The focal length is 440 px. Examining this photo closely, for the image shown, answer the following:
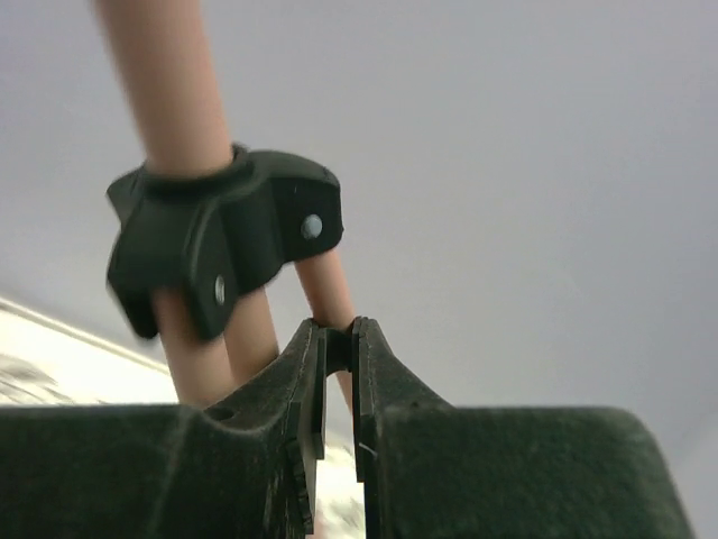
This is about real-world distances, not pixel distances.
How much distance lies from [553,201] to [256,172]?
16.13 inches

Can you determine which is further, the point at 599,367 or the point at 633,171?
the point at 599,367

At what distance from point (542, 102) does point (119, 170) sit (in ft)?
1.425

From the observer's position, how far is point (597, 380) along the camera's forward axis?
1.709 feet

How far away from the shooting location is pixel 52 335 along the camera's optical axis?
47.3cm

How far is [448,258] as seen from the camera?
0.478m

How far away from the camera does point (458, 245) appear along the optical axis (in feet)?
1.550

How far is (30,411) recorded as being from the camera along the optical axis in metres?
0.033

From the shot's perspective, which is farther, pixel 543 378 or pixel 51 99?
pixel 543 378

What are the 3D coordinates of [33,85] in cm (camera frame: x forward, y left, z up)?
(43.1, 32.7, 18.5)

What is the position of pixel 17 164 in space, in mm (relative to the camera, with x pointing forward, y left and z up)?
(459, 364, 114)

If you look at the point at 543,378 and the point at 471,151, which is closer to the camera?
the point at 471,151

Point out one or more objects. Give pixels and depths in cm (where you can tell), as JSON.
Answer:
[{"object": "rack leg", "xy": [320, 282], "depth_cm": 13.6}, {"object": "hub", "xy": [218, 235]}]

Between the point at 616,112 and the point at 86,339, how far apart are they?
606 mm

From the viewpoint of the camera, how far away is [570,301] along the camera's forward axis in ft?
1.603

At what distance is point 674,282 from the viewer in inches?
18.73

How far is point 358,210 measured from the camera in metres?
0.464

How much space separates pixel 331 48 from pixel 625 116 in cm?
29.1
